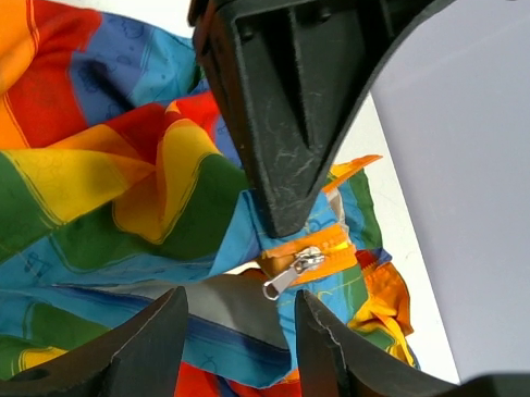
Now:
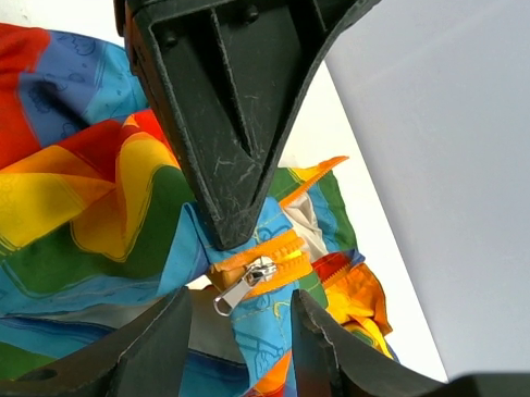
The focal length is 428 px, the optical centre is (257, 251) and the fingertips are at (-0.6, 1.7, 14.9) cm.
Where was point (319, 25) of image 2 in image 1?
[386, 29]
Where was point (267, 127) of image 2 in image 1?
[326, 124]
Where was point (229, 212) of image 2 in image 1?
[285, 202]
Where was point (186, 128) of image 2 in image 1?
[255, 119]
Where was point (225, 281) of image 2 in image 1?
[275, 267]
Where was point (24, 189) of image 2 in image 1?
[73, 165]
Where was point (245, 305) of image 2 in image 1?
[291, 291]
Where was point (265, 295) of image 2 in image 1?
[310, 283]
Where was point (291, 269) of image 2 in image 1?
[336, 260]
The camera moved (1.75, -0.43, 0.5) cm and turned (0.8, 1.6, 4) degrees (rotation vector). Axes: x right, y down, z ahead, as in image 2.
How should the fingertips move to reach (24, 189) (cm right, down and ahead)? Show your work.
In image 1: (73, 165)
Lens distortion: small
Without the rotation = (73, 165) rotated by (-0.8, -1.6, -4) degrees = (54, 184)
Disparity in x = 54 − 24 = 30 px
Pixels from centre = 54 − 257 = -203 px
Depth = (focal length × move right − pixels from centre × move ahead) / disparity = (428 × 1.75 − (-203) × 0.5) / 30 = (749 − (-101.5)) / 30 = 850.5 / 30 = 28.4 cm
Right of the camera = (x − centre x) × depth / focal length = (24 − 257) × 28.4 / 428 = -15.5 cm
Down from the camera = (y − centre y) × depth / focal length = (189 − 251) × 28.4 / 428 = -4.1 cm
From the fingertips = (right, down, depth) − fingertips = (-15.5, -4.1, 28.4) − (-0.6, 1.7, 14.9) = (-14.9, -5.8, 13.5) cm
Would closing now pinch that exact spot? no
